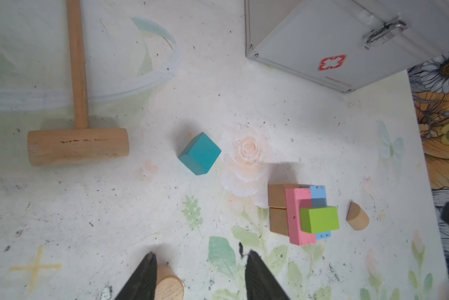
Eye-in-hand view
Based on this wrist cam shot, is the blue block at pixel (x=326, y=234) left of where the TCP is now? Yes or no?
No
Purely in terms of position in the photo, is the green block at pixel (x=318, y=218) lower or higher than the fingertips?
In the photo, the green block at pixel (x=318, y=218) appears higher than the fingertips.
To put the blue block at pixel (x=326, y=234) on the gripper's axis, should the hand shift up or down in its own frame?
To aim directly at the blue block at pixel (x=326, y=234), the end effector must shift, in its own frame, down.
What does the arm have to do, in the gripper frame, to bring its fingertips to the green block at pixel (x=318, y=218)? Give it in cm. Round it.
The gripper should go 13 cm to the right, 7 cm down and 10 cm forward.
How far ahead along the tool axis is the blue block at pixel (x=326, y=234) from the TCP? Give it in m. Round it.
Looks like 0.11 m.
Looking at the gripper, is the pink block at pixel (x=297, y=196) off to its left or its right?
Right, as far as I can tell.
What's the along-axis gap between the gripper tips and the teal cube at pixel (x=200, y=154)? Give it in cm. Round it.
Roughly 12 cm ahead of the tips.
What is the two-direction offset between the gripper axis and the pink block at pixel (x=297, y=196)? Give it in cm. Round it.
The in-plane displacement from the gripper axis to the pink block at pixel (x=297, y=196) amounts to 12 cm to the right and 6 cm down.
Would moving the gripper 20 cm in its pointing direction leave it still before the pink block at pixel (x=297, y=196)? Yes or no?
No
